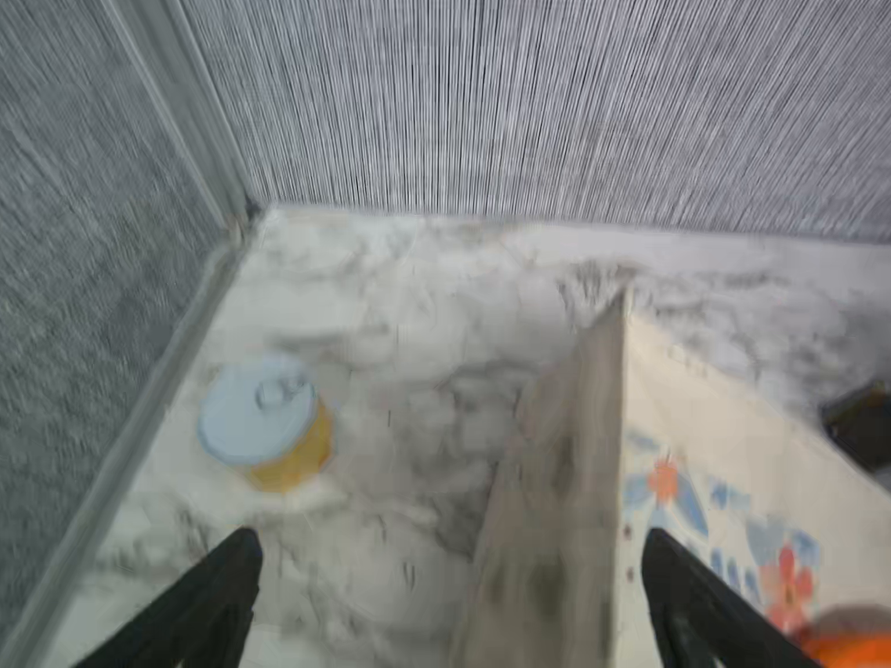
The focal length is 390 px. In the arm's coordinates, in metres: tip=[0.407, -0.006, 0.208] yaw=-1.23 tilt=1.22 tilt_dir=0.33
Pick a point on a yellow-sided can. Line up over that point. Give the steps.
Yellow-sided can: pixel (265, 424)
Spot straight below the gripper: (435, 644)
Offset right in the image ≈ -0.106 m
Offset up in the image ≈ 0.095 m
Image right, in the arm's axes = (cos(yaw), sin(yaw)) = (cos(-1.23), sin(-1.23)) = (0.334, -0.942)
Image up, in the arm's axes = (-sin(yaw), cos(yaw)) = (0.942, 0.334)
Move = offset right × image right + offset up × image up = -0.106 × (0.334, -0.942) + 0.095 × (0.942, 0.334) = (0.054, 0.132) m
New position = tip + move = (0.407, -0.006) + (0.054, 0.132) = (0.461, 0.126) m
Length of the move = √(0.054² + 0.132²) = 0.143 m
Lined up already (within 0.02 m)? 0.143 ≥ 0.02, so no
